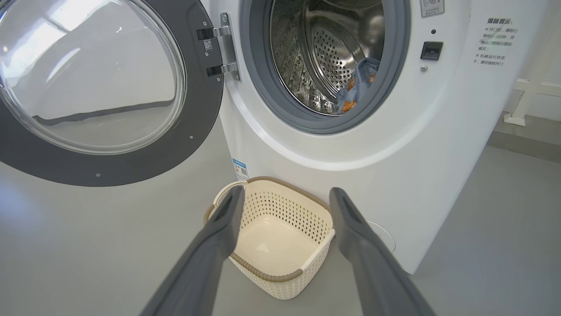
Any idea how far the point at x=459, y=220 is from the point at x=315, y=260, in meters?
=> 0.468 m.
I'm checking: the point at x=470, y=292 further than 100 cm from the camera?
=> Nope.
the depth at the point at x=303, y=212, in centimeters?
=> 54.9 cm.
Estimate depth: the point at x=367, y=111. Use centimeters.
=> 35.0 cm.
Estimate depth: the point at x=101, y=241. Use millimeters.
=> 613 mm.
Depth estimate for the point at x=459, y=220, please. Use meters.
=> 0.574 m.
